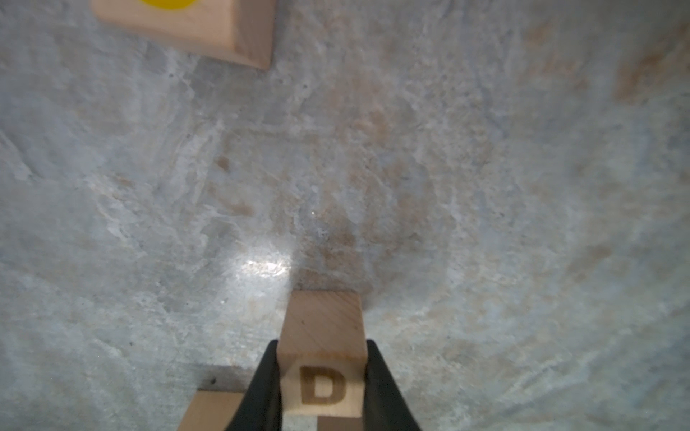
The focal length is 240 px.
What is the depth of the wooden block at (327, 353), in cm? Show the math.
True size ≈ 3.0 cm
Edge pixels: (276, 352), (367, 355)
Apparent size = √((367 - 276)² + (355 - 352)²) = 91 px
Distance from the camera = focal length × true size / apparent size = 240 × 3.0 / 91 = 7.9 cm
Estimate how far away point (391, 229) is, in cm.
9.5
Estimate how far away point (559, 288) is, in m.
0.101
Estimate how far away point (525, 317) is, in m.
0.107
